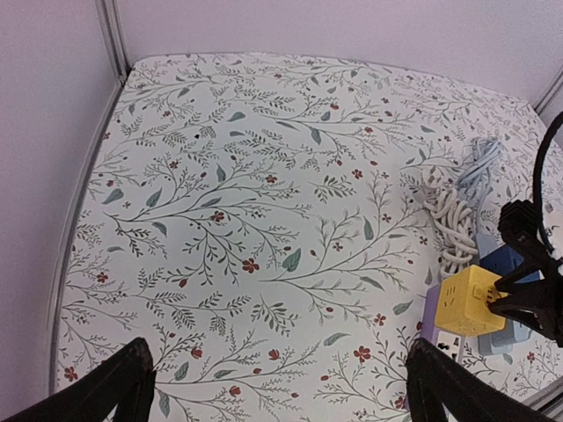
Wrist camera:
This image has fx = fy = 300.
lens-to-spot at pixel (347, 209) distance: 39.4 cm.
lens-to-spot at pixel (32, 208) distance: 30.5 cm.
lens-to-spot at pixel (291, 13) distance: 50.4 cm.
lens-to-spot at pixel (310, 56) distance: 59.0 cm.
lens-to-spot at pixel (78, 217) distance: 34.5 cm.
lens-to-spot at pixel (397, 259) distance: 36.2 cm.
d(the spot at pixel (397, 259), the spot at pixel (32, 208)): 48.6 cm.
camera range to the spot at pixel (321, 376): 28.0 cm.
